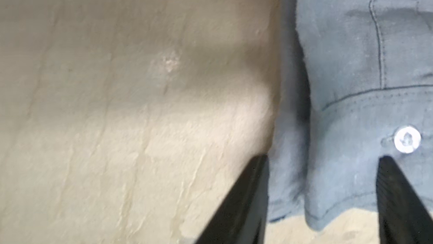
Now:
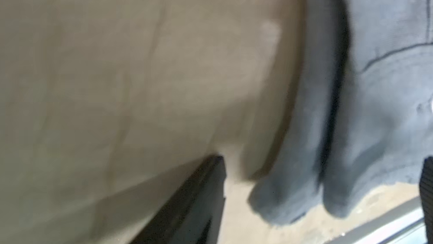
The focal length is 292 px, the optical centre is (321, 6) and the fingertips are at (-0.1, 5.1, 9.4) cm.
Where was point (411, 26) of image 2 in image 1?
[366, 75]
